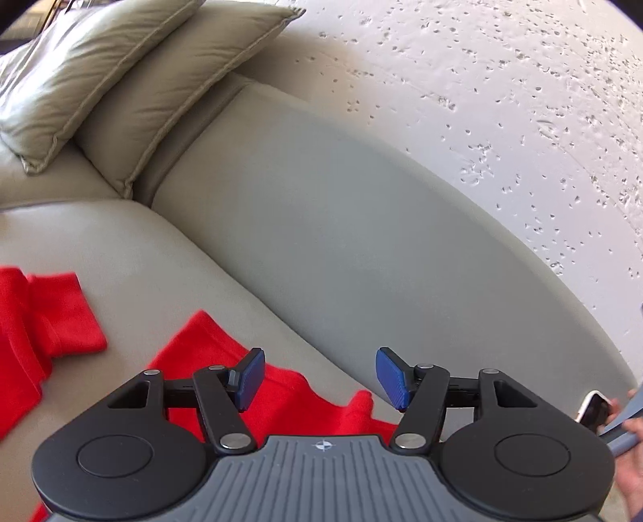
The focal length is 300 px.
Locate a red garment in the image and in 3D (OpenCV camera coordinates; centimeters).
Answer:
(277, 385), at (-4.0, 9.0, 24.1)

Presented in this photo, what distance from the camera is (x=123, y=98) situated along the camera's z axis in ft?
1.117

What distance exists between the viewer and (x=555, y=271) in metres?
0.387

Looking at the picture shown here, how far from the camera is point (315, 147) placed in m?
0.392

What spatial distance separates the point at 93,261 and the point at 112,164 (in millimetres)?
257

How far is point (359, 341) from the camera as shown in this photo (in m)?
0.346

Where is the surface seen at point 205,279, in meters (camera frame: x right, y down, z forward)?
(-0.136, -0.001, 0.321)

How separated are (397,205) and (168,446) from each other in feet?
1.177

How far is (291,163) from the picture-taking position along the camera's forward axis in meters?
0.394

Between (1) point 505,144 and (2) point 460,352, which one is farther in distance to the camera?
(1) point 505,144

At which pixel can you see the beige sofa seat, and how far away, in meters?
[152, 257], 0.294 meters

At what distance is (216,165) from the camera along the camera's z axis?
1.374ft

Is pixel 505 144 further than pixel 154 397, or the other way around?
pixel 505 144

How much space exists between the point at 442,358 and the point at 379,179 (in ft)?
0.782

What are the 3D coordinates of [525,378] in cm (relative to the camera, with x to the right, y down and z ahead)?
(25.6, 12.5, 30.2)

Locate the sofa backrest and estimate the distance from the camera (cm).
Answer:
[342,224], 36.9 cm

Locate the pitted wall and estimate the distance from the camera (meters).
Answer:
[502,100], 0.363 meters

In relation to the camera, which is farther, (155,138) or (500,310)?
(155,138)

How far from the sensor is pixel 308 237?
1.228ft

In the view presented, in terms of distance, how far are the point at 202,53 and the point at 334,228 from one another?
38.2 cm

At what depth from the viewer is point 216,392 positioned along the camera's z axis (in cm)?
7.9
